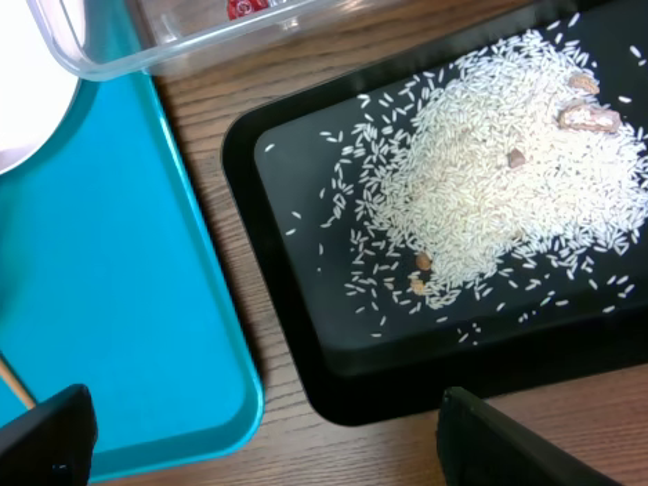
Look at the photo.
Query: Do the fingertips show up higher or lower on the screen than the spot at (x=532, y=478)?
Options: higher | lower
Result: higher
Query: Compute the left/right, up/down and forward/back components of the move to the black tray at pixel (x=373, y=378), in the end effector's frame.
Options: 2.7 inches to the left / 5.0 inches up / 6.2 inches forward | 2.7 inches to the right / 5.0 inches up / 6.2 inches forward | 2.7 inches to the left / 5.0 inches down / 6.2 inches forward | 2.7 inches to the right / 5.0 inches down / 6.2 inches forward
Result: 2.7 inches to the right / 5.0 inches down / 6.2 inches forward
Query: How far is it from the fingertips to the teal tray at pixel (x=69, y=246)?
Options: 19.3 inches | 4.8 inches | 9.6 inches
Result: 9.6 inches
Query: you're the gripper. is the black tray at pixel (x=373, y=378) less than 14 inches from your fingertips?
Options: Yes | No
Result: Yes
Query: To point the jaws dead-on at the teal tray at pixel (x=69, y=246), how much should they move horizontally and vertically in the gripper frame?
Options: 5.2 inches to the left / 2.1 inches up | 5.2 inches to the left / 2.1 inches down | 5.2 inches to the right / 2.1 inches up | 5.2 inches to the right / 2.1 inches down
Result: 5.2 inches to the left / 2.1 inches down
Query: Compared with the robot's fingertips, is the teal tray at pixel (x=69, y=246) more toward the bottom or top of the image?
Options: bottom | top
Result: top
